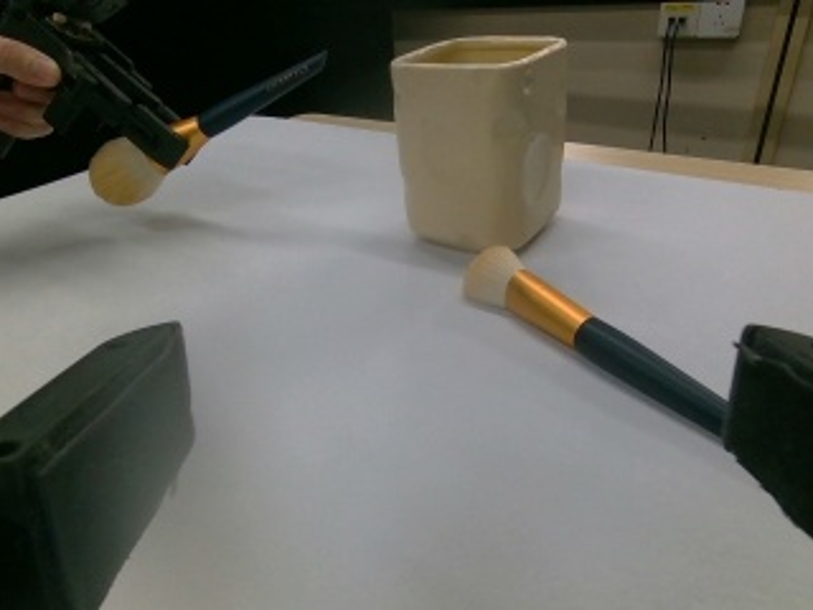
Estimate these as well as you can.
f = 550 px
Edge to edge, the gold ferrule at (534,301) spans 19 millimetres.
The camera is separated from the gold ferrule at (534,301) by 261 millimetres.
Of the cup and the black tapered handle at (605,346), the one with the larger depth is the cup.
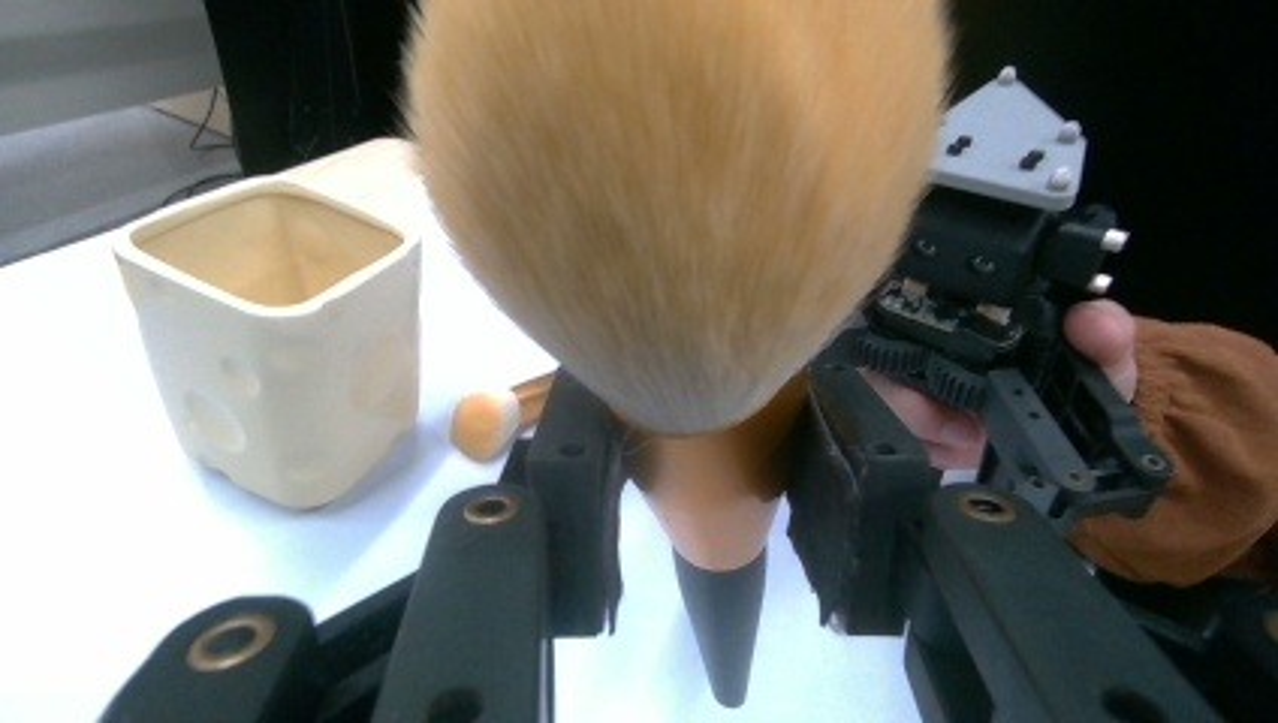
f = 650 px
Edge to edge, the cream square cup spans 100 millimetres.
The camera is separated from the cream square cup by 291 millimetres.
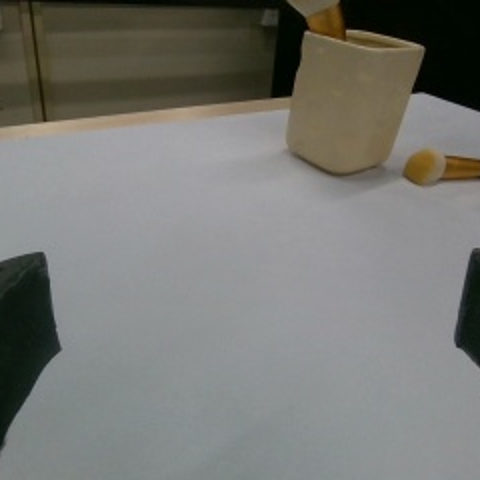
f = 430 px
Edge to edge, the cup spans 97 millimetres.
The camera is separated from the cup by 339 millimetres.
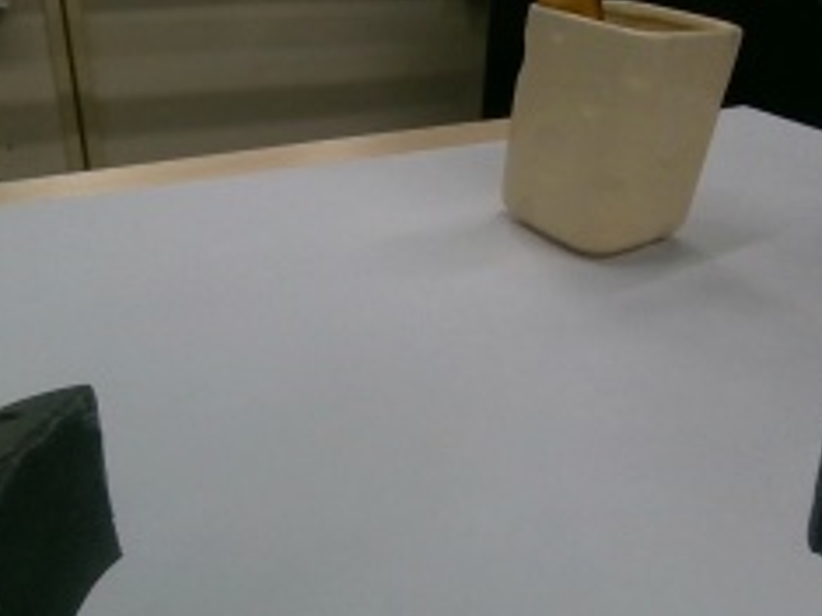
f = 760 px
The camera is separated from the cream square cup by 332 millimetres.
